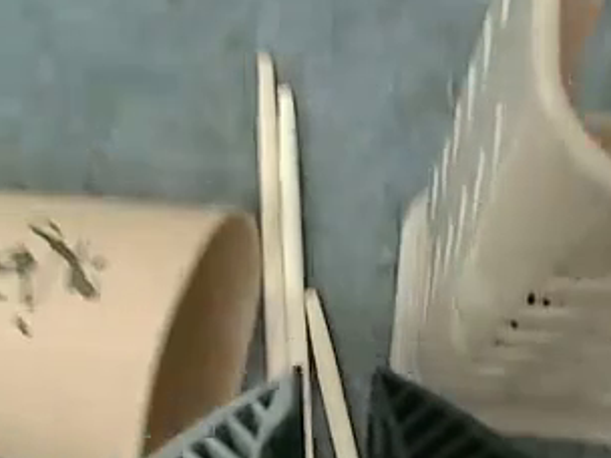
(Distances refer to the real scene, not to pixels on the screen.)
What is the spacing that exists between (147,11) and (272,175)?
0.07 meters

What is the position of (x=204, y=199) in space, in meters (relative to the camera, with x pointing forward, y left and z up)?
(0.251, 0.027, 0.008)

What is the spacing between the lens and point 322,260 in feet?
0.81

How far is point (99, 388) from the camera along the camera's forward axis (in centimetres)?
16.1

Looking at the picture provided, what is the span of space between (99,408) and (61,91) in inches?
4.85

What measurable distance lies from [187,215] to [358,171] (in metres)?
0.08

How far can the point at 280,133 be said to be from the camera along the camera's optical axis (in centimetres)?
23.7

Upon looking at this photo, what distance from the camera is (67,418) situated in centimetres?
16.3

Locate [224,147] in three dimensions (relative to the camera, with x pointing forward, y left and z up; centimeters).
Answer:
(25.4, 2.2, 2.2)

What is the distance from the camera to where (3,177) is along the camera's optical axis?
25.2 cm

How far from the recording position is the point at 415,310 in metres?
0.22

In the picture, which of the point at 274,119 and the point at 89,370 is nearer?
the point at 89,370

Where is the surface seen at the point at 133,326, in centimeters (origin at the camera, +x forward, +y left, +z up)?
(16.2, 3.0, -1.7)

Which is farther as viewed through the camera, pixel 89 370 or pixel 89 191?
pixel 89 191

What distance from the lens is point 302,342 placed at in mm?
217

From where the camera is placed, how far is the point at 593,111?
0.25 meters

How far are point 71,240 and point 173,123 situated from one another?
3.50 inches

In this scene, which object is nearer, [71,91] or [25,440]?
[25,440]

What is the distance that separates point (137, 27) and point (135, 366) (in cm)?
13.3

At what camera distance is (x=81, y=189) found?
0.25 metres

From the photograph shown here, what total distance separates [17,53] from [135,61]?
0.03 m
